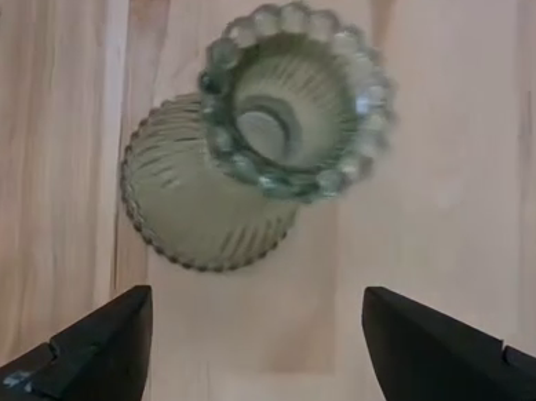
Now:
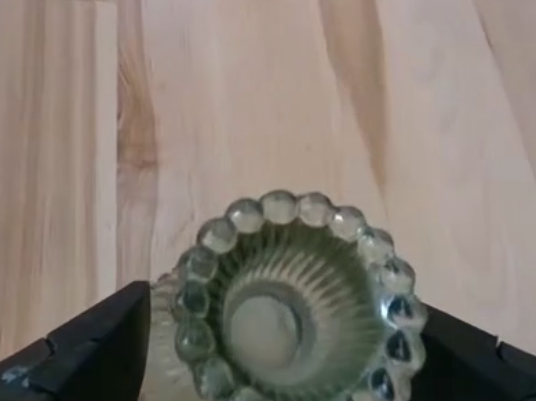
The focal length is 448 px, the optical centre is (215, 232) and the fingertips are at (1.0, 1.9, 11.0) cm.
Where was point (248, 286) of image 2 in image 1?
[251, 97]
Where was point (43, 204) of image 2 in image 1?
[54, 17]
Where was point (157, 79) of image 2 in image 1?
out of view
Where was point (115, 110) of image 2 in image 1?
out of view
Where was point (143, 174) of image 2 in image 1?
[155, 3]
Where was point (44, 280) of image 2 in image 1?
[54, 90]
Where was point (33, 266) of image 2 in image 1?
[44, 76]
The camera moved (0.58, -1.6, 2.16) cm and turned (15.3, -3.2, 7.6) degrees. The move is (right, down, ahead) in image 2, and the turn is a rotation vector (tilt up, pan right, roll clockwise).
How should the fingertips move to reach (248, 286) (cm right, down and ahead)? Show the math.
In image 1: (251, 97)
Lens distortion: small
With the camera's turn undone = (251, 97) rotated by (-15.3, 3.2, -7.6) degrees = (265, 215)
Disparity in y = 215 − 286 = -71 px
Pixels from centre = 215 − 232 = -17 px
Depth = (focal length × move down − pixels from centre × move ahead) / disparity = (448 × (-1.6) − (-17) × 2.16) / (-71) = (-716.8 − (-36.72)) / (-71) = -680.08 / (-71) = 9.6 cm
Right of the camera = (x − centre x) × depth / focal length = (248 − 215) × 9.6 / 448 = 0.7 cm
Down from the camera = (y − centre y) × depth / focal length = (286 − 232) × 9.6 / 448 = 1.2 cm
Offset = (right, down, depth) − fingertips = (0.7, 1.2, 9.6) − (1.0, 1.9, 11.0) = (-0.3, -0.7, -1.4) cm
Between the fingers? maybe
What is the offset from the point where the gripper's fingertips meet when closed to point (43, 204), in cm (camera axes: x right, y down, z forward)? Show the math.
In image 1: (54, 17)
Lens distortion: small
With the camera's turn undone = (54, 17) rotated by (-15.3, 3.2, -7.6) degrees = (76, 171)
Disparity in x = 76 − 43 = 33 px
Pixels from centre = 76 − 215 = -139 px
Depth = (focal length × move right − pixels from centre × move ahead) / disparity = (448 × 0.58 − (-139) × 2.16) / 33 = (259.84 − (-300.24)) / 33 = 560.08 / 33 = 17.0 cm
Right of the camera = (x − centre x) × depth / focal length = (43 − 215) × 17.0 / 448 = -6.5 cm
Down from the camera = (y − centre y) × depth / focal length = (204 − 232) × 17.0 / 448 = -1.1 cm
Offset = (right, down, depth) − fingertips = (-6.5, -1.1, 17.0) − (1.0, 1.9, 11.0) = (-7.5, -3.0, 6.0) cm
Between the fingers? no
